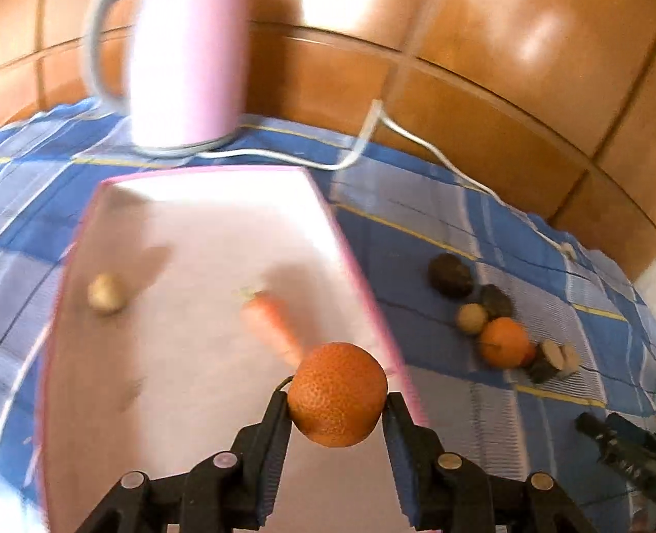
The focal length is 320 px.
Report the depth value at the carrot near <272, 325>. [centimeters]
17.1 cm
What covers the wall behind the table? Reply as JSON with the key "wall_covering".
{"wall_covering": "brown tiles"}
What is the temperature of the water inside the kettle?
Can't tell from the photo
What distance is the tray near <205, 404> from the camera at (centimeters)?
14.3 cm
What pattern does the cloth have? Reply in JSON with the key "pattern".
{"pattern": "plaid"}
Find the distance between the spot at <336, 413> and the camera. [centimeters]
8.8 cm
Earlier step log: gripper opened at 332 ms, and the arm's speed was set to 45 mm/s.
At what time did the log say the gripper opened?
332 ms
